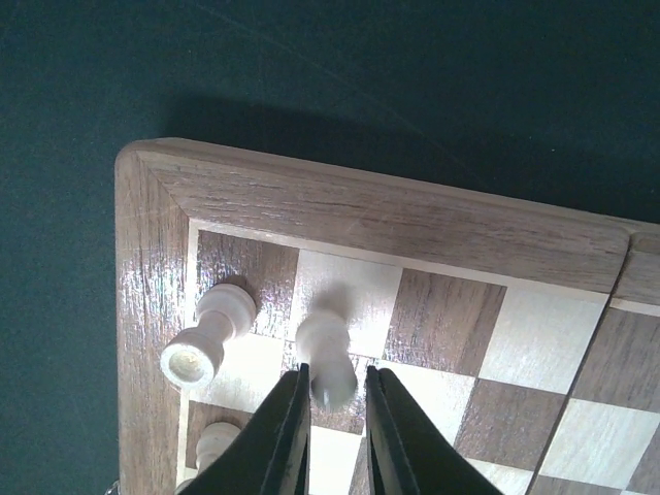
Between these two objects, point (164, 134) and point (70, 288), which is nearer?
point (164, 134)

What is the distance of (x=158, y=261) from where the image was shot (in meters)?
0.12

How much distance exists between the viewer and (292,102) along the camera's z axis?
127 millimetres

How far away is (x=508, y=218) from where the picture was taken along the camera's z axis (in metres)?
0.11

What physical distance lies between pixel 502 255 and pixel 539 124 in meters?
0.04

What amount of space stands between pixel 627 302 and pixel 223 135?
0.13 meters

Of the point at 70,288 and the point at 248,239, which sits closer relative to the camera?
the point at 248,239

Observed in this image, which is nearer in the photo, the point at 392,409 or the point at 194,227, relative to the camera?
the point at 392,409

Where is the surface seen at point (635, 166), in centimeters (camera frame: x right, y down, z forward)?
(9.5, -2.5, 12.3)

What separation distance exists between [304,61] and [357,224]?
54 mm

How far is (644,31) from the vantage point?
0.11m

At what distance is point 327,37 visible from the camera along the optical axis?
12.1cm

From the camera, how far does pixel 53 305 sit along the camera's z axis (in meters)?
0.16

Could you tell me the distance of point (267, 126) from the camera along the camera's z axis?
0.13 meters

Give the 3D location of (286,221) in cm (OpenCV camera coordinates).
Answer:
(-1.1, -0.8, 11.3)

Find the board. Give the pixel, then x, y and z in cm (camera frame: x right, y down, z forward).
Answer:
(361, 217), at (1.0, -0.9, 11.1)

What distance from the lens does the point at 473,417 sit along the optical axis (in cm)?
12.7

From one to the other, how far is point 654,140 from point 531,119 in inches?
1.46
